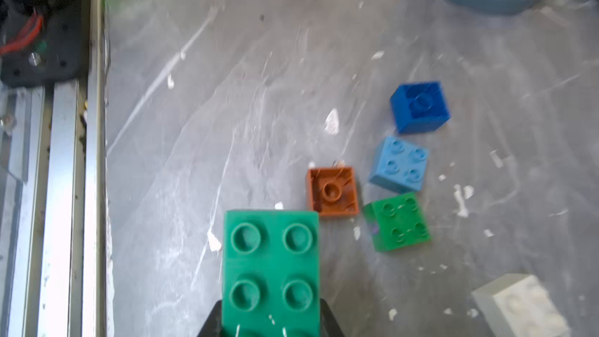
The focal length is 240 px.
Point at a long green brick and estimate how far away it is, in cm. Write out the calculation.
Location: (271, 289)
Edge pixels: (222, 299), (319, 299)
Span in pixels = 319 - 222 = 97 px
Physical span ≈ 3.1 cm
Depth = focal length · physical span / span in pixels = 240 · 3.1 / 97 = 7.7 cm
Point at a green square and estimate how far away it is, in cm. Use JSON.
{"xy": [393, 215], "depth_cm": 16.8}
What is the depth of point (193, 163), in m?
0.201
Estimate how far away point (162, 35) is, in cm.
24.4
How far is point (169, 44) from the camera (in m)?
0.241
